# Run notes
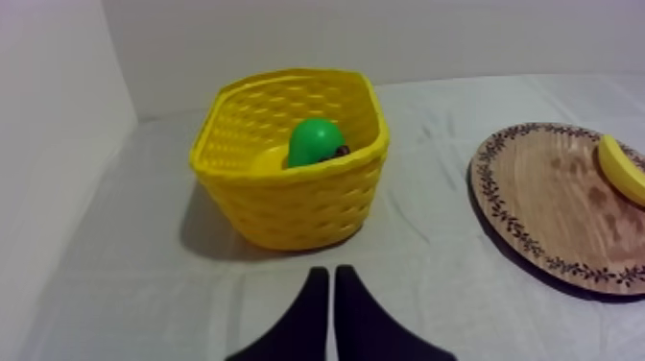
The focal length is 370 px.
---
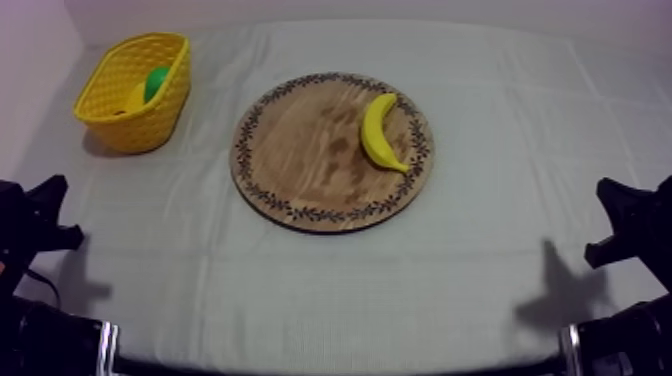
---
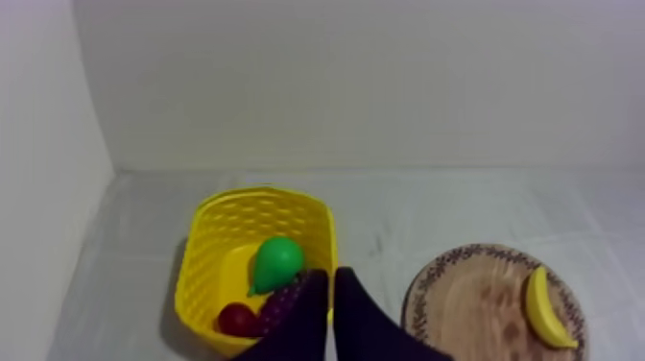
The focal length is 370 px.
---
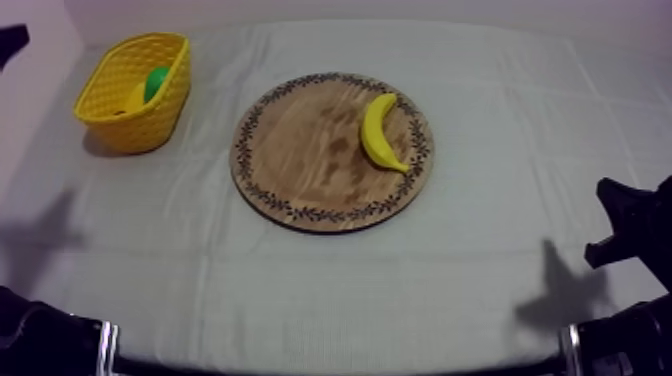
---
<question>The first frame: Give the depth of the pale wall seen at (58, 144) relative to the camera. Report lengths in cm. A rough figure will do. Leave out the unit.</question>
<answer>43</answer>
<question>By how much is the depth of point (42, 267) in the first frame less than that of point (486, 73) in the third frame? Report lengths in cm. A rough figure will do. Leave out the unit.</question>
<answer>26</answer>
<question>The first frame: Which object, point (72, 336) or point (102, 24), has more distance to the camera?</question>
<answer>point (102, 24)</answer>
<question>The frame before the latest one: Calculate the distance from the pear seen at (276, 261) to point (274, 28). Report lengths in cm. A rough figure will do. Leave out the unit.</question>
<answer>36</answer>
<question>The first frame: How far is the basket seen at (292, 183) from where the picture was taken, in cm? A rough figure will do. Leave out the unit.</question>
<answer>31</answer>
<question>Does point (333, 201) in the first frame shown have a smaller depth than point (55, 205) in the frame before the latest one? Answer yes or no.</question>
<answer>yes</answer>
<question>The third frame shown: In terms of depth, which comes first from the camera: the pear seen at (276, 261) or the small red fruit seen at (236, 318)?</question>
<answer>small red fruit</answer>
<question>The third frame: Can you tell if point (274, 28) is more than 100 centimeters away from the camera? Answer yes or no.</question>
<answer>no</answer>
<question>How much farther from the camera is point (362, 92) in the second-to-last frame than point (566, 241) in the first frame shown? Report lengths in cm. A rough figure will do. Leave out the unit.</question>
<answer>31</answer>
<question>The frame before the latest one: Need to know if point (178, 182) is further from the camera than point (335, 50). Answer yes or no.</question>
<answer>yes</answer>
